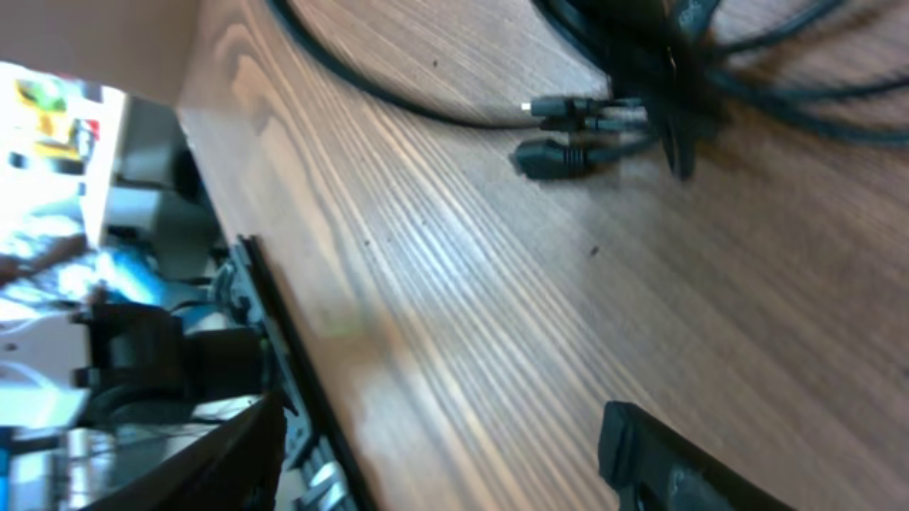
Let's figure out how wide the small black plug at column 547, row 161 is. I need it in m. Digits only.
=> 0.019
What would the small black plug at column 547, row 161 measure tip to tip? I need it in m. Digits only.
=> 0.038
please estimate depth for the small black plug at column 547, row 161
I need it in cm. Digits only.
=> 23.0
